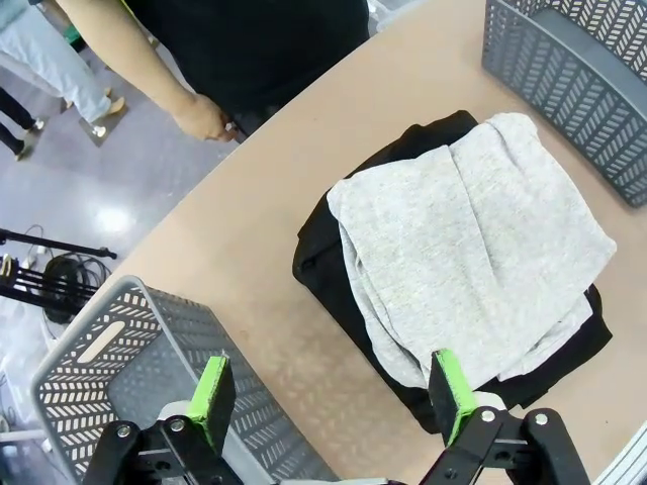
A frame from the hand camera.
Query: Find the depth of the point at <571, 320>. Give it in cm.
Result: 24.0 centimeters
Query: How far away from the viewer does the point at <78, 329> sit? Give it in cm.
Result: 29.1 centimeters
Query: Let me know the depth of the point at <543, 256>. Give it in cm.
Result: 23.2 centimeters
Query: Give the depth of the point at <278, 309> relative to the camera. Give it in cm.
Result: 38.4 centimeters
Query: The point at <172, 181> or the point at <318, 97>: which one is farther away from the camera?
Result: the point at <172, 181>
